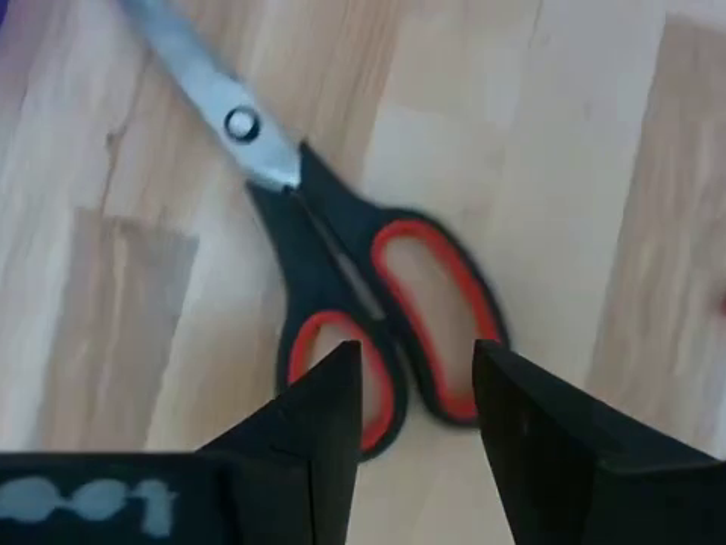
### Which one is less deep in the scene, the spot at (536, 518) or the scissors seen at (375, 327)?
the spot at (536, 518)

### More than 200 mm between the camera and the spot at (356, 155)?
no

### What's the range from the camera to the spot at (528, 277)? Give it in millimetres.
157 mm

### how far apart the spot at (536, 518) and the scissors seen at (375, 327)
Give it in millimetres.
82 mm

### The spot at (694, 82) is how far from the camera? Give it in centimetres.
16.3 cm

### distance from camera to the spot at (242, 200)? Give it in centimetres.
15.6 cm

